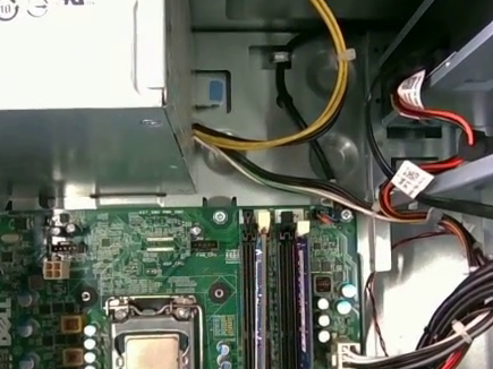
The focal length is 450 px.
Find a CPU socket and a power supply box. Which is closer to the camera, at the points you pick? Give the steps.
CPU socket: pixel (154, 329), depth ≈ 25.0 cm
Power supply box: pixel (26, 84), depth ≈ 11.5 cm
Compare the depths: 11.5 < 25.0
Closer to the camera: power supply box
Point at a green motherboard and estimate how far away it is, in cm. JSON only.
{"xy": [24, 332], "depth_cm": 24.4}
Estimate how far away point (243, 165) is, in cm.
25.0
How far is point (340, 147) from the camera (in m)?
0.27
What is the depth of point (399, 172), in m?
0.19
